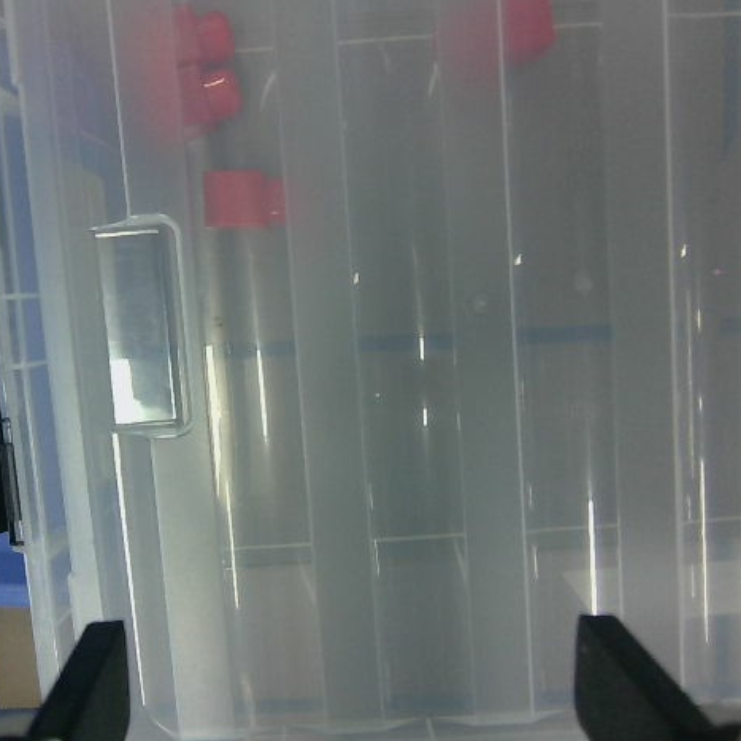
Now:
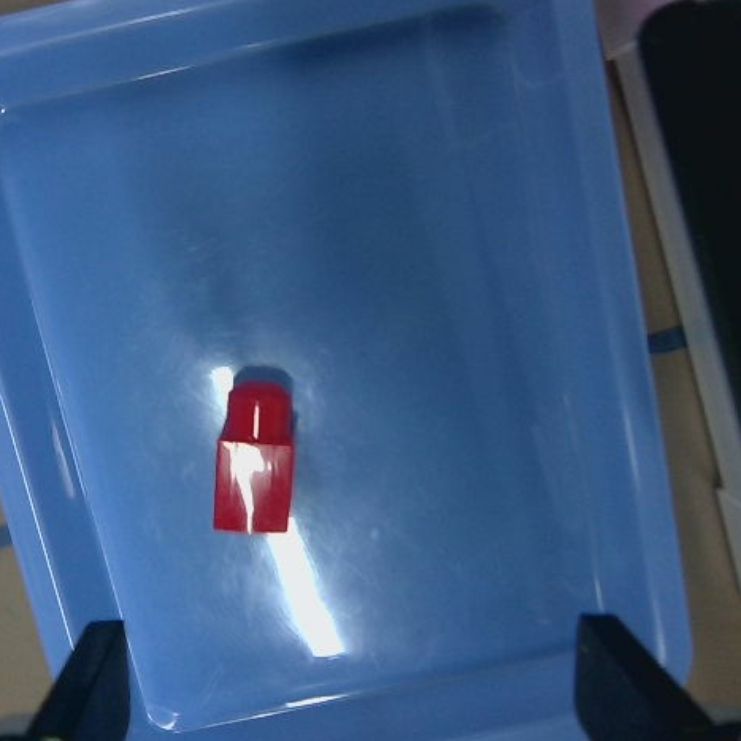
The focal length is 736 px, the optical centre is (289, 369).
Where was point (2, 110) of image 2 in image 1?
out of view
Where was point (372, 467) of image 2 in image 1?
out of view
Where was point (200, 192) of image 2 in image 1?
out of view
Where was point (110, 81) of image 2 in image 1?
out of view
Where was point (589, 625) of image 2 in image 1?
on the gripper
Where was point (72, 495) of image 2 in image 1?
out of view
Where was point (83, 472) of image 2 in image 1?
out of view
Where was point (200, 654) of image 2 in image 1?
out of view
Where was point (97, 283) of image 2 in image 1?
out of view
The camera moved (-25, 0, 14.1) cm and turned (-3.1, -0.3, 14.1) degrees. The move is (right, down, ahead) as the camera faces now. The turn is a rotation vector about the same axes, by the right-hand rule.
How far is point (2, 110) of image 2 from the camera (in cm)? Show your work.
Match in image 1: out of view, so can't triangulate
Estimated depth ≈ 29.4 cm
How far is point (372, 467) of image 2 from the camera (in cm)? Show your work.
Match in image 1: out of view, so can't triangulate
Estimated depth ≈ 32.1 cm
